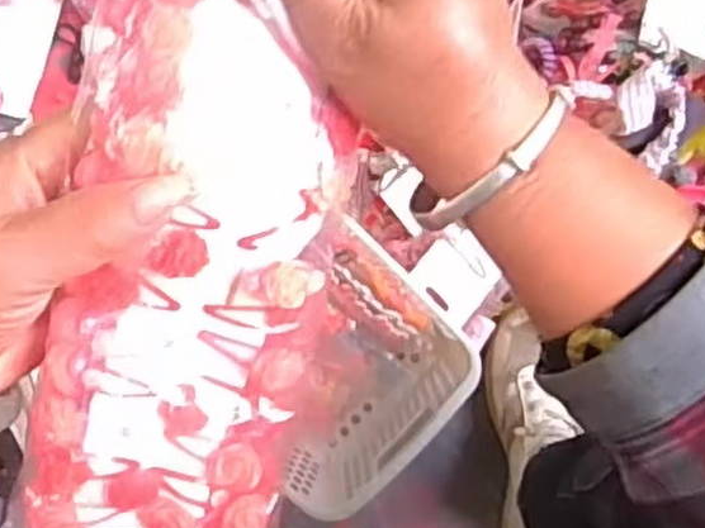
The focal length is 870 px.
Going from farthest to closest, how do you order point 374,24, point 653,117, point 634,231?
point 653,117
point 634,231
point 374,24

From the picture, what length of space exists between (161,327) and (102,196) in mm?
69

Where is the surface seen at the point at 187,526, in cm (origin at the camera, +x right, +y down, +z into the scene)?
(-6.0, 9.4, 31.3)

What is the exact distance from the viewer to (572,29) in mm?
823

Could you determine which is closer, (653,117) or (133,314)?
(133,314)

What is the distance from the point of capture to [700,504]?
1.015 ft

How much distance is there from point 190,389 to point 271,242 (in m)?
0.063

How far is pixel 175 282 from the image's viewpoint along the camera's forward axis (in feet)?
0.986

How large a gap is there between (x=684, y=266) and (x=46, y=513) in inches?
8.82

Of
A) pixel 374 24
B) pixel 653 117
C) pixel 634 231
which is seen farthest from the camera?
pixel 653 117

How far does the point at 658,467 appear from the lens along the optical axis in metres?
0.311

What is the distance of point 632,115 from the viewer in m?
0.762

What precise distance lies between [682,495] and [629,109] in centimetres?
50.8

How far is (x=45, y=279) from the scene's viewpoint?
0.254 meters

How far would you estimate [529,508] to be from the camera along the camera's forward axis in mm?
735

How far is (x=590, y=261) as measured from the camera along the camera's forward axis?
0.937 ft

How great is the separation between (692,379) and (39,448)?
0.698 ft

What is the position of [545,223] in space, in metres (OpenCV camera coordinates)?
(0.059, -0.013, 0.283)

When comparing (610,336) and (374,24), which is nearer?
(374,24)

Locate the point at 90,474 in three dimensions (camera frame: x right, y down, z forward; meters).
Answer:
(-0.092, 0.074, 0.301)

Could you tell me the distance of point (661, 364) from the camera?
29.0 centimetres

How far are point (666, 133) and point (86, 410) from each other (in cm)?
59.7

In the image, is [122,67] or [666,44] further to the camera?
[666,44]
